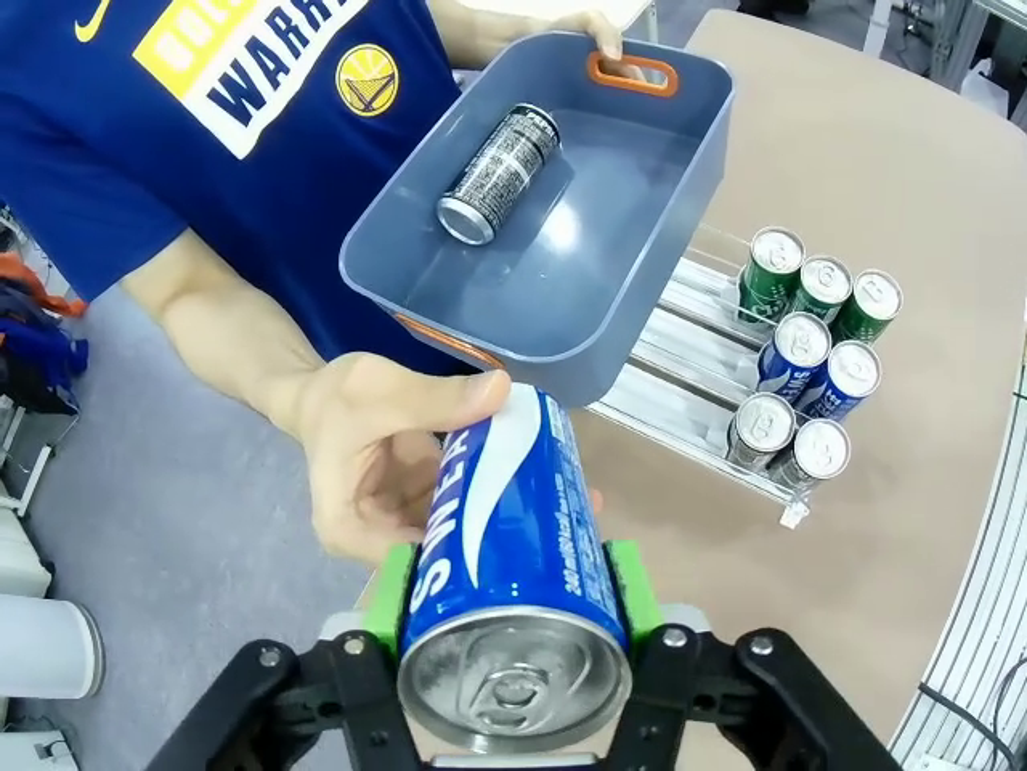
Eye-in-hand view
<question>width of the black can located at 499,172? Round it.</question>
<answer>0.05 m.</answer>
